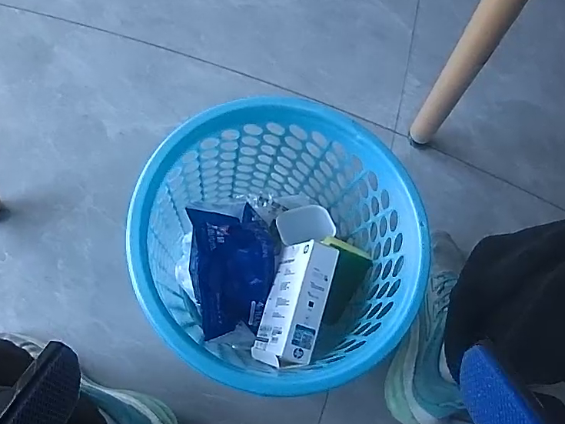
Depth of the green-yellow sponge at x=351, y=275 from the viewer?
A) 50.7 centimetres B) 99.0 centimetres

A)

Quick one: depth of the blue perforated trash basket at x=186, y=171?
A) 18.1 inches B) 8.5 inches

A)

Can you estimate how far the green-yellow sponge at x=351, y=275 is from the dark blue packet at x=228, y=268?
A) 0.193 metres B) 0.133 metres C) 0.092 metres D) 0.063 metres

B)

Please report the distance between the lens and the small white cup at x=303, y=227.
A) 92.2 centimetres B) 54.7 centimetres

B)

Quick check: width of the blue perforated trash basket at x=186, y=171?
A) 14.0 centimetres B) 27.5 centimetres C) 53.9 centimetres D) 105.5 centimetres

B)

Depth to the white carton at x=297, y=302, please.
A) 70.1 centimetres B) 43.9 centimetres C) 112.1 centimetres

B)

